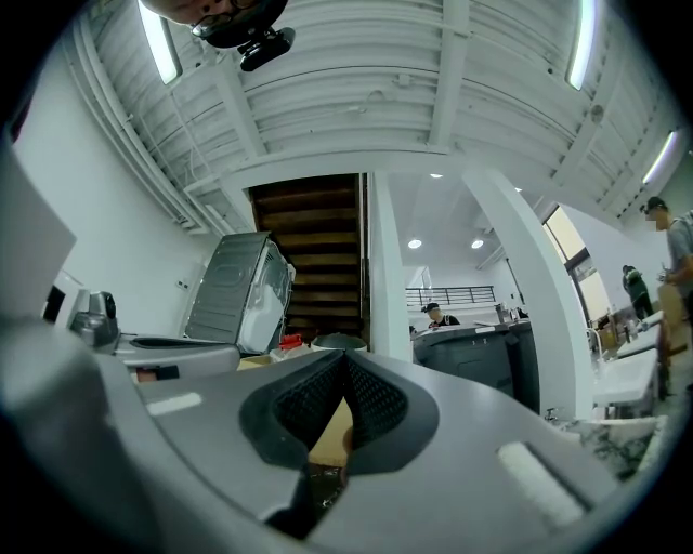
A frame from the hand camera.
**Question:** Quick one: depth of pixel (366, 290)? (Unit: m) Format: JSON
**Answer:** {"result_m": 2.423}

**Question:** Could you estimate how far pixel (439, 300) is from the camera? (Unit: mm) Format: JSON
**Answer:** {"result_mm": 5838}

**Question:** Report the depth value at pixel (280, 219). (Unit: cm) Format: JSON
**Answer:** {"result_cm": 175.8}

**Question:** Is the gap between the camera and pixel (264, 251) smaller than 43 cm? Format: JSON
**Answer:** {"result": false}

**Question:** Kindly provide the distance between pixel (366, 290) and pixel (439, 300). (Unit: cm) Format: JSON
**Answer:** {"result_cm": 479.6}

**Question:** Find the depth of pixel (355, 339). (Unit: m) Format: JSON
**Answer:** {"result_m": 1.406}

